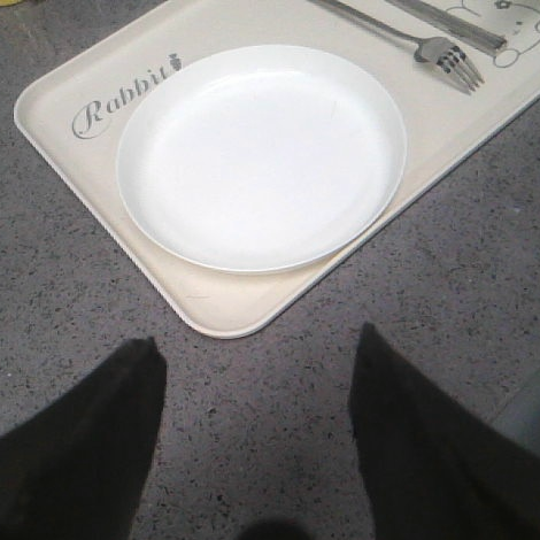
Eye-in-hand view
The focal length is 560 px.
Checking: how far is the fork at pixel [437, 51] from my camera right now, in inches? 15.9 inches
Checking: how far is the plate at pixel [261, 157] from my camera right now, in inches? 14.7 inches
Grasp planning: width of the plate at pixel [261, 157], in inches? 7.2 inches
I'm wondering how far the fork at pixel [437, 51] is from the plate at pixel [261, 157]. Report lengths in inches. 6.0 inches
